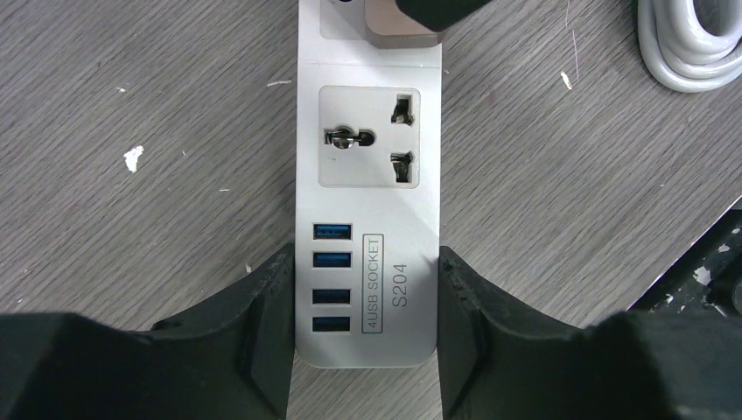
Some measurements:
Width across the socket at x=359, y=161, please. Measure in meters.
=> 0.034 m
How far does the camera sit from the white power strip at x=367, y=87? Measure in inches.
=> 4.9 in
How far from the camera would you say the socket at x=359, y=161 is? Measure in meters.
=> 0.125 m
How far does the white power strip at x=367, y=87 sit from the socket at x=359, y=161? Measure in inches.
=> 1.0 in
